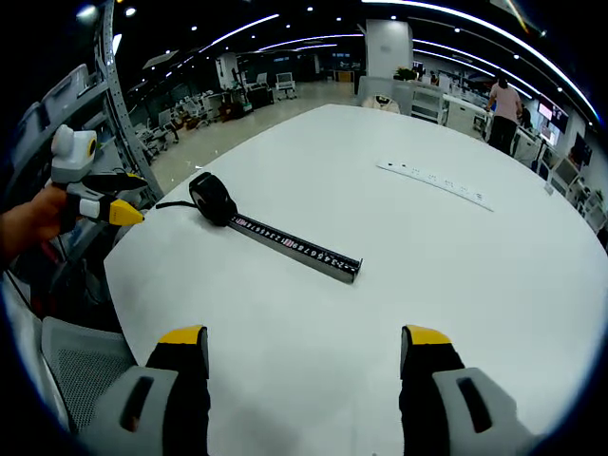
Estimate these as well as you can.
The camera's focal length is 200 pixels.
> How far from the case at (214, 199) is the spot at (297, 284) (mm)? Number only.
189
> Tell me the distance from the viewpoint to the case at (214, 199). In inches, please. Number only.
11.7
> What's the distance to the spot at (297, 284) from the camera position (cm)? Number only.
24.5
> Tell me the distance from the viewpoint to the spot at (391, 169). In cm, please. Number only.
40.8
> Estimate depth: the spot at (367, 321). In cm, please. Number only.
20.4
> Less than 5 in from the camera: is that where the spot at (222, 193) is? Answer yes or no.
no
